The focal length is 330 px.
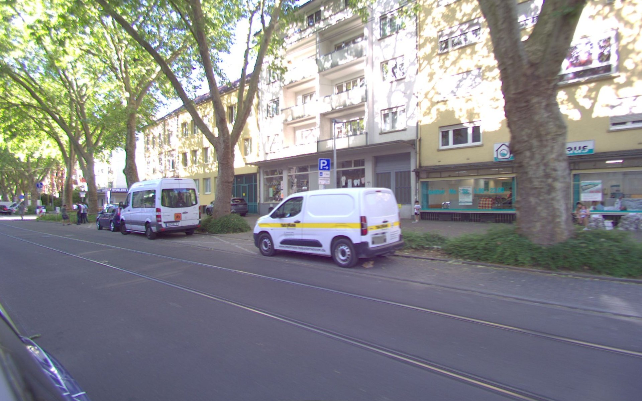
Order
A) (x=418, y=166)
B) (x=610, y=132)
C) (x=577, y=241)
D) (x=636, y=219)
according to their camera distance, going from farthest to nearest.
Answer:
(x=418, y=166)
(x=610, y=132)
(x=636, y=219)
(x=577, y=241)

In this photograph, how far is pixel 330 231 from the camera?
7.71 meters

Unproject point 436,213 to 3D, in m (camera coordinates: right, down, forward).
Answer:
(6.96, 0.76, 19.27)

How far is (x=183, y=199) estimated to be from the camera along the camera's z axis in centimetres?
1456

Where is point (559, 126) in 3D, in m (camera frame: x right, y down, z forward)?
(4.80, -1.40, 6.58)

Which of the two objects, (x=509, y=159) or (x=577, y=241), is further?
(x=509, y=159)

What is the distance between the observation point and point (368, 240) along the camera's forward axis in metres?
7.20

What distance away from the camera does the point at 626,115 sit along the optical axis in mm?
14072

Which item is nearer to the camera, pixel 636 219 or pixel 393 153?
pixel 636 219

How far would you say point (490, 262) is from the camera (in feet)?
23.8

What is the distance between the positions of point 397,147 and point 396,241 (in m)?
13.7

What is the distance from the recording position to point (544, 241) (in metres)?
6.73

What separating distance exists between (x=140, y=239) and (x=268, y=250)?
869 cm

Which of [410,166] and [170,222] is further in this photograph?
[410,166]

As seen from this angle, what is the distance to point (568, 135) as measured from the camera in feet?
22.1

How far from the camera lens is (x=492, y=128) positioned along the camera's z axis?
17519 mm

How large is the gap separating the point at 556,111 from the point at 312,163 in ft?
66.2

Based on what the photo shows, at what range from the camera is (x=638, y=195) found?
15575mm

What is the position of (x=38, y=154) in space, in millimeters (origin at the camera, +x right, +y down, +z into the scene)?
(-38423, -5991, 46266)

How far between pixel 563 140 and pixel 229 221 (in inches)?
509

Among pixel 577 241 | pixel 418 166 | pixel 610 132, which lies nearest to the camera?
pixel 577 241

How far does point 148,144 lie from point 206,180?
17.5m

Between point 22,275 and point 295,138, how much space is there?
23.4 metres
